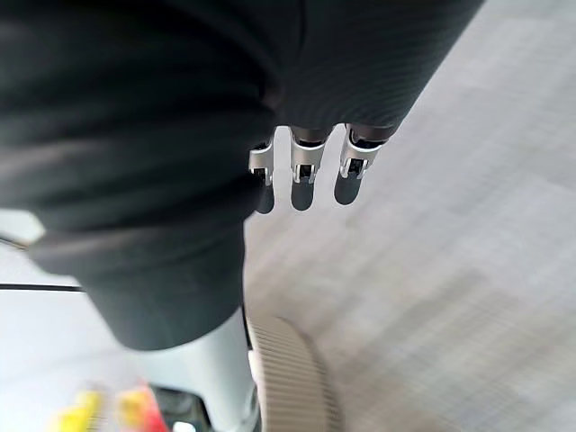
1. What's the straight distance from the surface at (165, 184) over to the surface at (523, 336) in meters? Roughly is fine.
~0.62 m
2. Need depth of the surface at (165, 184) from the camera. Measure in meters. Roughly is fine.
~0.05 m
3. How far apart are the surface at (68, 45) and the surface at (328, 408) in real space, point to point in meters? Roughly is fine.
~0.73 m
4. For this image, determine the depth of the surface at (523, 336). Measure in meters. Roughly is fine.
~0.45 m
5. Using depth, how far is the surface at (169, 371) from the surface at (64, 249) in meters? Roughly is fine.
~0.04 m
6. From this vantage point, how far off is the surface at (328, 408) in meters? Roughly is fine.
~0.61 m
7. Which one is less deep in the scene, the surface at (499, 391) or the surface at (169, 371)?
the surface at (169, 371)
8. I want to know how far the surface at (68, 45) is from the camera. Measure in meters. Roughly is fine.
~0.03 m
